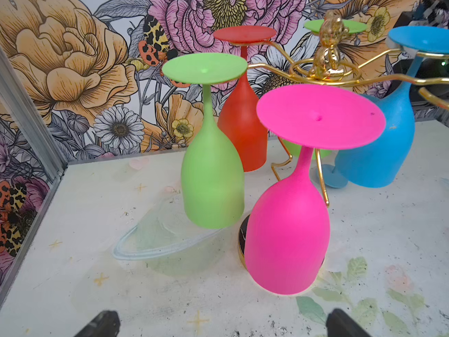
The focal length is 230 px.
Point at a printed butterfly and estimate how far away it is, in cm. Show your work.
Location: (156, 51)
Edge pixels: (140, 54), (167, 37)
Apparent size = √((167 − 140)² + (54 − 37)²) = 32 px
Physical size ≈ 7.0 cm
Distance = focal length × physical size ÷ apparent size = 230 × 7.0 ÷ 32 = 50.3 cm
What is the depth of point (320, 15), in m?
0.535
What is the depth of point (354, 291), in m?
0.375
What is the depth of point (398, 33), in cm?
24.7
